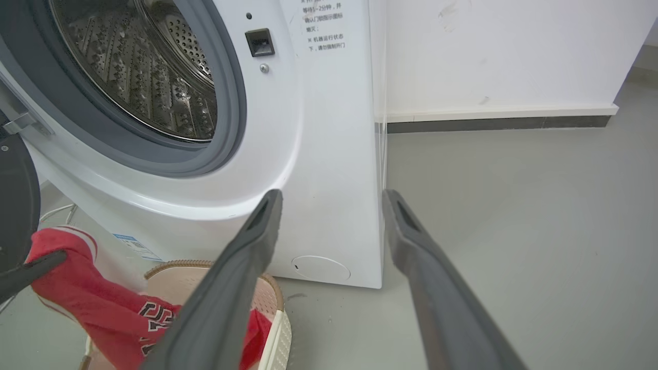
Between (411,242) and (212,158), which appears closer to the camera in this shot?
(411,242)

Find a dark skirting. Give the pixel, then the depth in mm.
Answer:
(493,123), 825 mm

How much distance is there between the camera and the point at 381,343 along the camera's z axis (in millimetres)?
460

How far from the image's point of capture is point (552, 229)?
555 mm

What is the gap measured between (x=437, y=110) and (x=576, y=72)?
377mm

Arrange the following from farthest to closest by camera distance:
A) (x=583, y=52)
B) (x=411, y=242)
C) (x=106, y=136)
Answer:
(x=583, y=52), (x=106, y=136), (x=411, y=242)

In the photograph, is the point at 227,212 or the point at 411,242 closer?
the point at 411,242

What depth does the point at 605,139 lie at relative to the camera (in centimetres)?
72.1

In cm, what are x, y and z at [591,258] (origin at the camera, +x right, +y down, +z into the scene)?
(54.2, 15.7, 49.2)

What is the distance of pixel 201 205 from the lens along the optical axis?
1.428 feet

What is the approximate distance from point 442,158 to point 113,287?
81.9cm

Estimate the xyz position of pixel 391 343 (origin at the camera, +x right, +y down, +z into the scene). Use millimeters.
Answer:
(116, 296, 457)

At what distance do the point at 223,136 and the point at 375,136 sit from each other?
188mm

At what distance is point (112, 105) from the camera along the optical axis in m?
0.429

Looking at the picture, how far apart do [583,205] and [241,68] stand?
0.794 meters

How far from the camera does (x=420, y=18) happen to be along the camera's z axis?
2.212 feet

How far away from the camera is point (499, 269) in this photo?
51.6 cm

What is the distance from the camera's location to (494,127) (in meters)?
0.836
